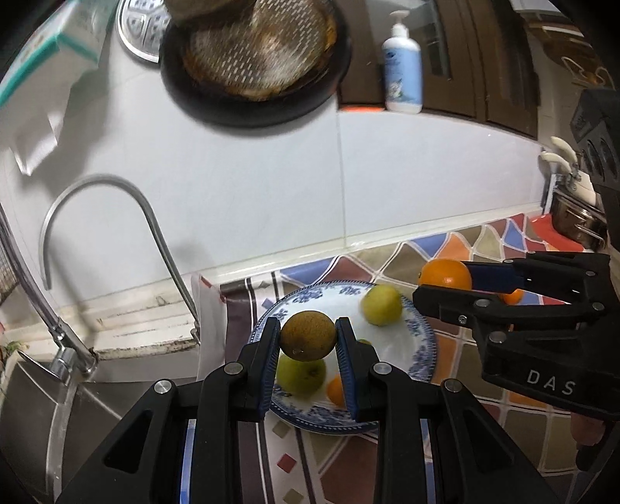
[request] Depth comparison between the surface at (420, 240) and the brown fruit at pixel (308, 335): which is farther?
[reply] the surface at (420, 240)
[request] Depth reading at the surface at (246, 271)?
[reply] 34.1 cm
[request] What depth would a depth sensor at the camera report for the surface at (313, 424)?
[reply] 18.0 cm
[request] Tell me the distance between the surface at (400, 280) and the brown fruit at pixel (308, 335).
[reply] 28.9 cm
